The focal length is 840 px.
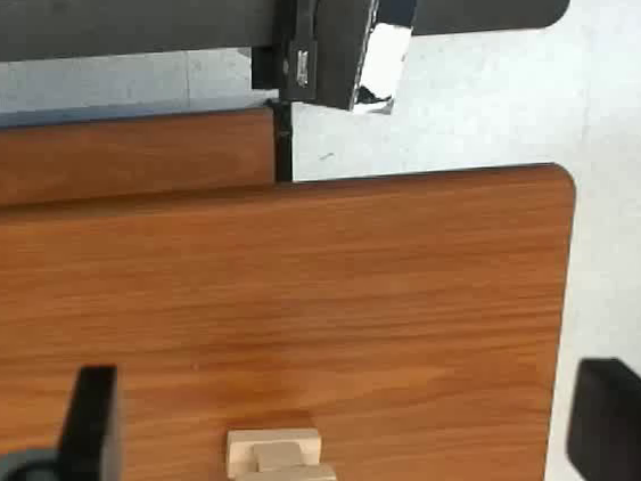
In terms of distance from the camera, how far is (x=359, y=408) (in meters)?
0.56

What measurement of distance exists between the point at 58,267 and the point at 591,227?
1090 mm

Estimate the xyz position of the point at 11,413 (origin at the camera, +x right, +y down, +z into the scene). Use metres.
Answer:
(-0.198, 0.111, 0.511)

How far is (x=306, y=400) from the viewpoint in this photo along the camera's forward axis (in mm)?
553

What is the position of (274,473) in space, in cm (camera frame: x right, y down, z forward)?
(-2.8, 14.4, 50.8)

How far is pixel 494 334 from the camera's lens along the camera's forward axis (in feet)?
1.86

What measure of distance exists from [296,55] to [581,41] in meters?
0.90

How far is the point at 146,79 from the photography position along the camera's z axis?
1.17 meters

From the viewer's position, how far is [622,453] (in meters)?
0.15

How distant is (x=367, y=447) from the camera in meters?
0.57

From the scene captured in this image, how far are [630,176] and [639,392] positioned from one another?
4.353 ft

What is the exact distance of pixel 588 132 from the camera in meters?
1.36

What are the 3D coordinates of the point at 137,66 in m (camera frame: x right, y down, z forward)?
(-0.256, -0.241, 1.159)

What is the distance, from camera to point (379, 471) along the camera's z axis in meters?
0.58

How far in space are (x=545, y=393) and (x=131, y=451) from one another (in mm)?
284

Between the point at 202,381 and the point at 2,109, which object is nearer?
the point at 202,381

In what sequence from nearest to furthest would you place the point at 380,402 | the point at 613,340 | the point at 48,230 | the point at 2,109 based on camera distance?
the point at 48,230 → the point at 380,402 → the point at 2,109 → the point at 613,340

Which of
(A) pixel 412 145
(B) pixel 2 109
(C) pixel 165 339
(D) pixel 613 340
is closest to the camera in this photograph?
(C) pixel 165 339

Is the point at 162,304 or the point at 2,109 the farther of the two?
the point at 2,109

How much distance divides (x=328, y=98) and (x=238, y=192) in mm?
84

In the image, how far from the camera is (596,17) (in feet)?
4.30

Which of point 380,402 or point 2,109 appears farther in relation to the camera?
point 2,109

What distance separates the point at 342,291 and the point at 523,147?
87.6 cm
